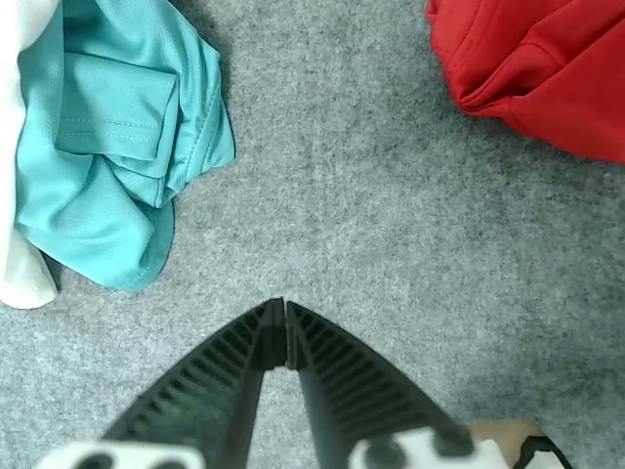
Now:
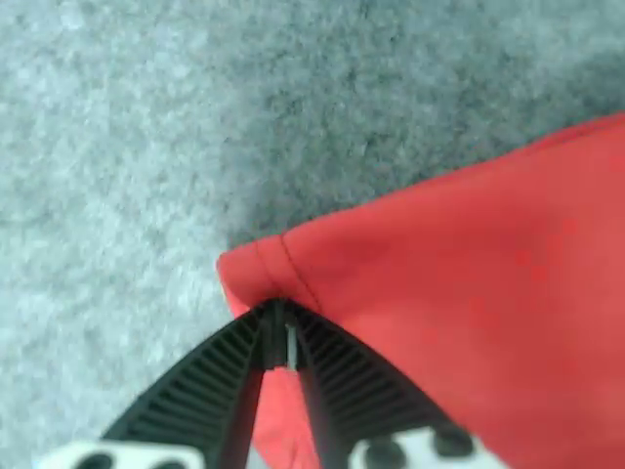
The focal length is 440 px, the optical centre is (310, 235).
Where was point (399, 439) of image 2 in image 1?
on the gripper
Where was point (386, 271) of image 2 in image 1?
out of view
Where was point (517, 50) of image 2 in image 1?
out of view
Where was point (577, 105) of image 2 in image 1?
out of view
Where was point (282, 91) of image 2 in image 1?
out of view
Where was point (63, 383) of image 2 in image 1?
out of view
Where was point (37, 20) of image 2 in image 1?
out of view
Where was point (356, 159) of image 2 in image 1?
out of view
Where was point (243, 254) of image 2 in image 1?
out of view
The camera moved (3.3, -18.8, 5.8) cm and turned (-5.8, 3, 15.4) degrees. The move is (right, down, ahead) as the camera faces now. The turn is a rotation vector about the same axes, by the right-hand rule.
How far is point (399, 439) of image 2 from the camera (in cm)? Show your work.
In image 1: it moves with the camera, so can't triangulate
Estimated depth ~ 7.6 cm
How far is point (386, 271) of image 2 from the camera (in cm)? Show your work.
In image 1: out of view, so can't triangulate
Estimated depth ~ 12.6 cm
